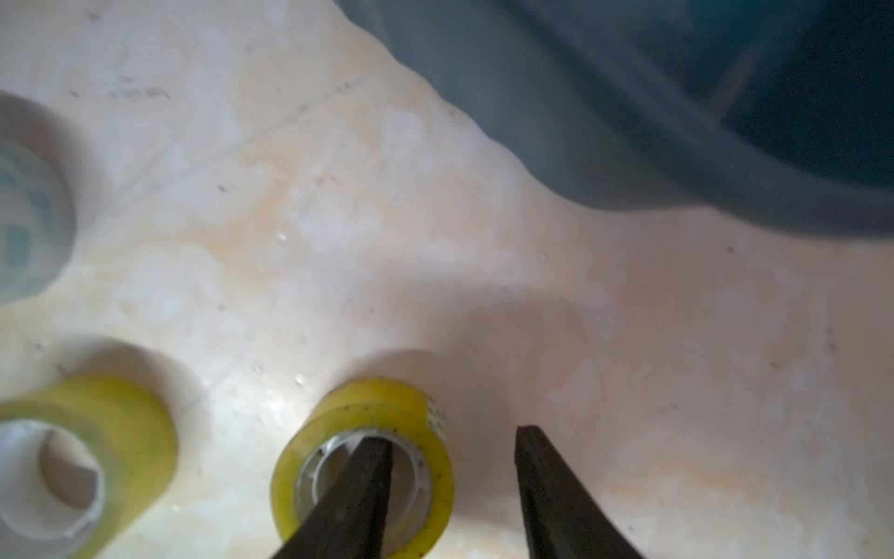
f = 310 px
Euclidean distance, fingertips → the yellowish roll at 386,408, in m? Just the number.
0.026
